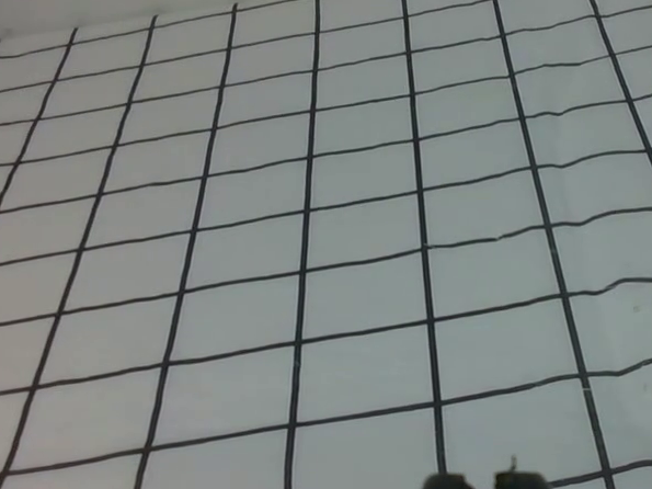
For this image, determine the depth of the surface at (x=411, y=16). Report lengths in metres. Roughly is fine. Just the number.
0.54
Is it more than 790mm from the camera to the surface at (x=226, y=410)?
no
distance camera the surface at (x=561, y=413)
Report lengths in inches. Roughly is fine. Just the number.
12
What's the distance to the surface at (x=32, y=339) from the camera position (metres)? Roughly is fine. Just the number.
0.40
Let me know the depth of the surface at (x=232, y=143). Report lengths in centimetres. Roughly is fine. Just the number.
48
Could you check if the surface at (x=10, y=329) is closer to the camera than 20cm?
no
